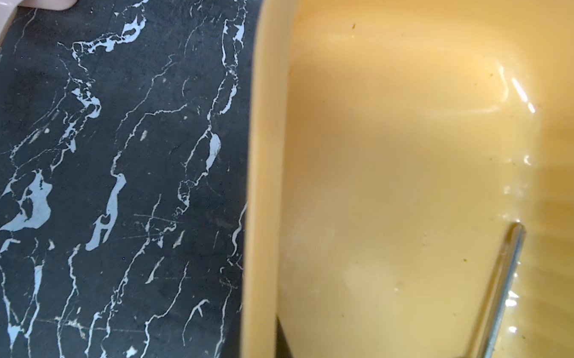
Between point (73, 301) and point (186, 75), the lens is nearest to point (73, 301).
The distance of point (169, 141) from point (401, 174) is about 158 millimeters.
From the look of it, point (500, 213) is 146 millimeters from the camera.
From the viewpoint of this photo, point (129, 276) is 181 millimeters away.
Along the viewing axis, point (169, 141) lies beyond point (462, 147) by 70 millimeters.
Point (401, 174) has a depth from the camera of 133 millimeters.
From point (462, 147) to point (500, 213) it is 37 millimeters.
